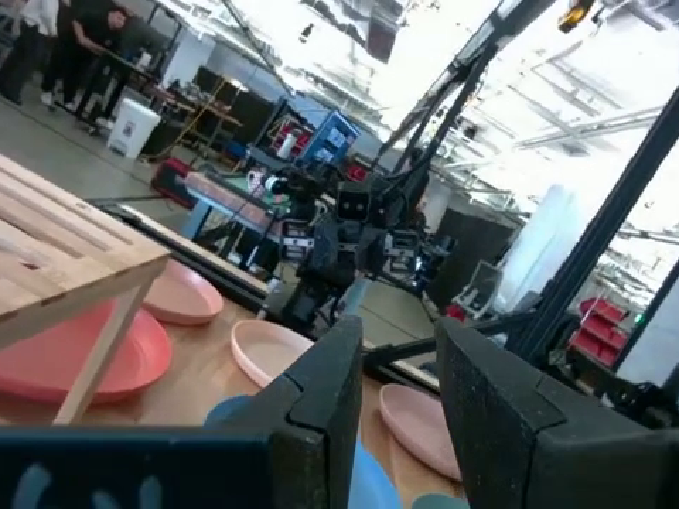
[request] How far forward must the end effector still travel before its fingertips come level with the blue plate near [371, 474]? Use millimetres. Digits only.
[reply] 261
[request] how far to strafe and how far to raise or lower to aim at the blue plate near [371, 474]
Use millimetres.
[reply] left: 3 and down: 305
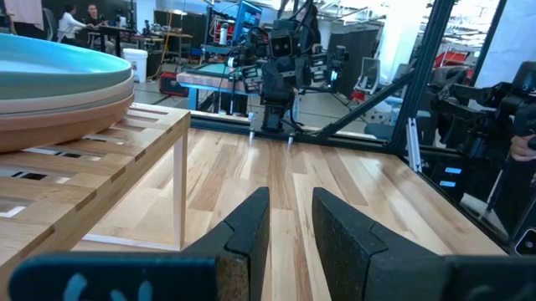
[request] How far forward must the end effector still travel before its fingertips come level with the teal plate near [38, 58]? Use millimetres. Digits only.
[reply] 165
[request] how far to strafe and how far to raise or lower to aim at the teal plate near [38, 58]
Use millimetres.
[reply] left: 224 and up: 53
